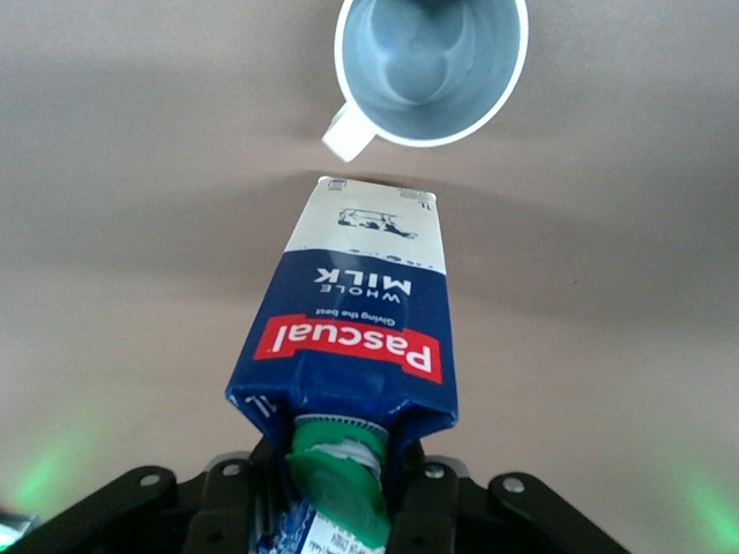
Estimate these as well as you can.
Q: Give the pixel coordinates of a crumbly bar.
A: No crumbly bar in view, so I can't say.
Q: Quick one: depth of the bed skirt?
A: I can't see the bed skirt here.
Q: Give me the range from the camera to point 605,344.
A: 383mm
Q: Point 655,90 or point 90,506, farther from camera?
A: point 655,90
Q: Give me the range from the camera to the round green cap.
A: 115mm
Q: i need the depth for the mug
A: 276mm
